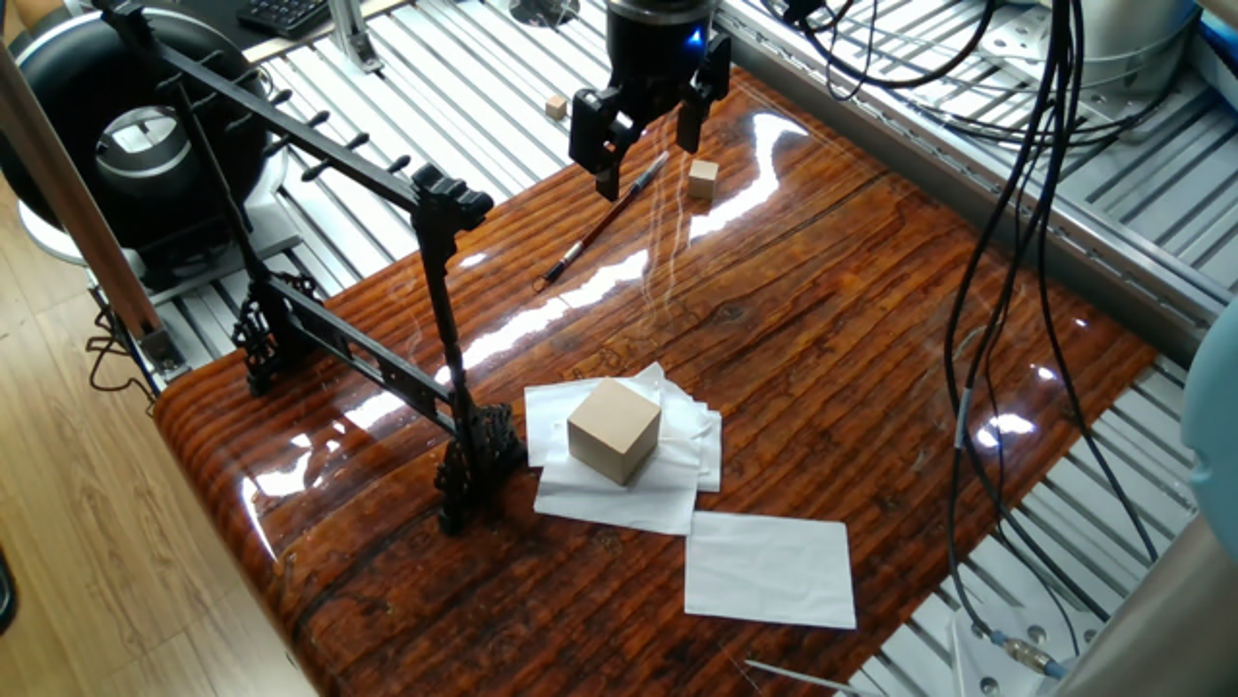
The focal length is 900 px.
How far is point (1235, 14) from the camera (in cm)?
35.4
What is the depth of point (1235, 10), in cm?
35.2
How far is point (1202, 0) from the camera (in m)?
0.368
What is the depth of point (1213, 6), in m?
0.363
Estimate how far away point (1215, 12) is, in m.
0.366
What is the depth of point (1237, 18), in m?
0.355
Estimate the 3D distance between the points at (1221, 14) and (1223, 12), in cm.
0.3
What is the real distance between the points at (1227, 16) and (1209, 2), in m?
0.009
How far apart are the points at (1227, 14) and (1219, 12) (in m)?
0.005
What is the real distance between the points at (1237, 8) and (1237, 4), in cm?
0.2
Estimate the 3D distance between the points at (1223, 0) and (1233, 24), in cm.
1.3
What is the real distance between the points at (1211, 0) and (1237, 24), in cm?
1.3
